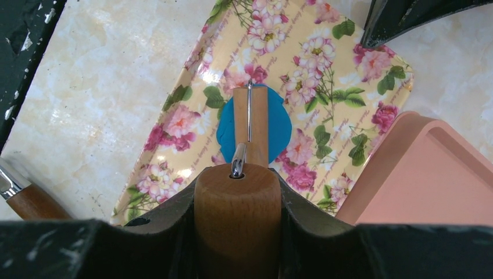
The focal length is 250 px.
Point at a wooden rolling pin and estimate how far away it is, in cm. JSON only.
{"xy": [236, 201], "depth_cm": 9.2}
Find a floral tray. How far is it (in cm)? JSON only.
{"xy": [283, 43], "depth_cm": 24.7}
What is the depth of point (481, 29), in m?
0.277
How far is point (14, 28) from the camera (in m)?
0.210
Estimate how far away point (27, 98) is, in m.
0.225
